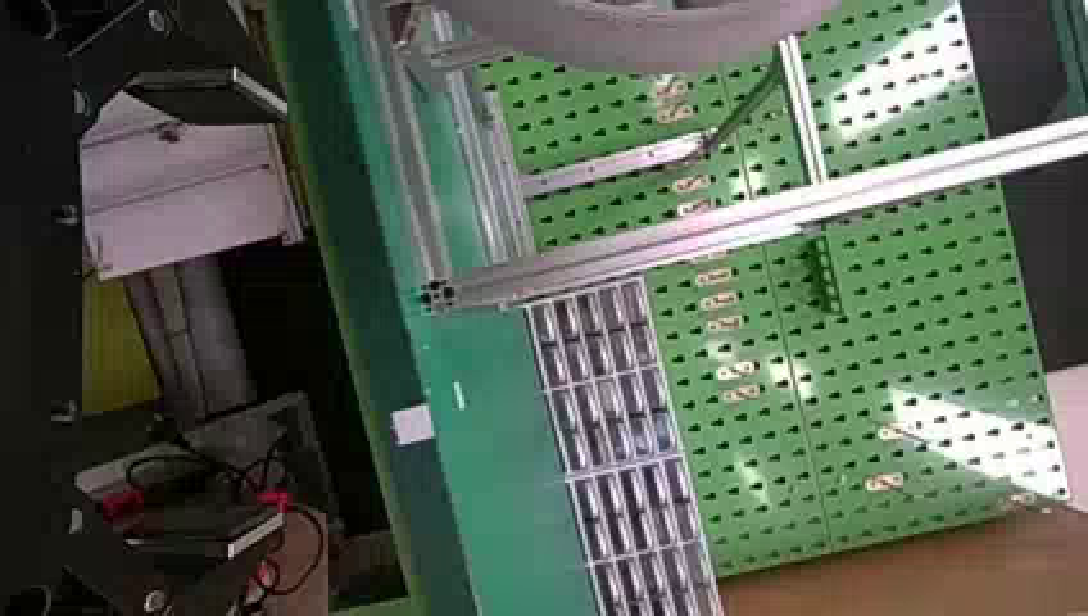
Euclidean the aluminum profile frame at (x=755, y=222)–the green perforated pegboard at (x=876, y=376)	1.015 m
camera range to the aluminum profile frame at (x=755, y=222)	0.331 m
